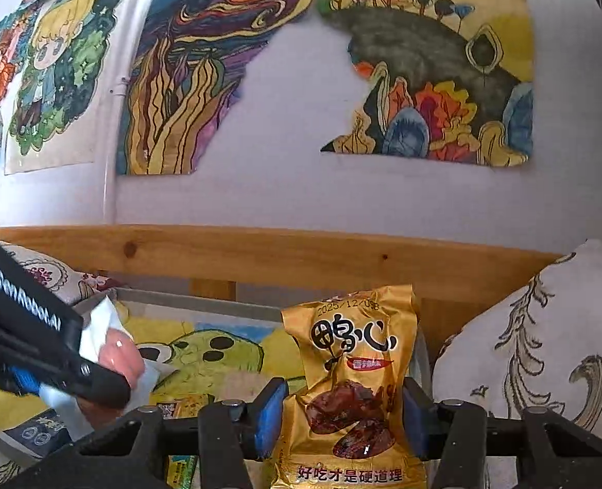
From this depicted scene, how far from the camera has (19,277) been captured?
0.336ft

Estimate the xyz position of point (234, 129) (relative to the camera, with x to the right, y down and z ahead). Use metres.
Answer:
(-0.083, -0.142, 0.456)

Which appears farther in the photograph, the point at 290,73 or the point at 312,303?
the point at 290,73

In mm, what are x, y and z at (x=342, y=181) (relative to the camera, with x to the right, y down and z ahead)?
(45, -71, 430)

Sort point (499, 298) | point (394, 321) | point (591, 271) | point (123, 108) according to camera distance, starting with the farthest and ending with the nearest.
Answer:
point (123, 108) > point (499, 298) > point (591, 271) > point (394, 321)

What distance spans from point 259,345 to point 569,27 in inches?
21.05

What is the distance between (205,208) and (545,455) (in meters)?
0.454

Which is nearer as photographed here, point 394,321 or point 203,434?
point 203,434

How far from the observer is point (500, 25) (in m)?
0.368

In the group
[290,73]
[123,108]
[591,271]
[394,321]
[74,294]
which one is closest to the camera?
[394,321]

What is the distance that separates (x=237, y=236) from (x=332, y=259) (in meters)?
0.100

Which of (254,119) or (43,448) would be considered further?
(254,119)

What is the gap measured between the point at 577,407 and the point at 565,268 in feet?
0.400

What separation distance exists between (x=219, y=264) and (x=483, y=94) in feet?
1.149

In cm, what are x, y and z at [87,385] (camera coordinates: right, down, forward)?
(-9.5, 5.8, 14.2)

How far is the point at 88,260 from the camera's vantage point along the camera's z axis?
43.7cm

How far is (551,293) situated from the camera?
0.228 m

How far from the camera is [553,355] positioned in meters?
0.190

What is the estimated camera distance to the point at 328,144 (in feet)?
1.414

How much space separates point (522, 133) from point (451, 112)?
8.6 cm

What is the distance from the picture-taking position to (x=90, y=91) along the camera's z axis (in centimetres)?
50.5

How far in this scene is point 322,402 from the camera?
0.130m

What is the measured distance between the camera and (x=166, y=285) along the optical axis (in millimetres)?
414
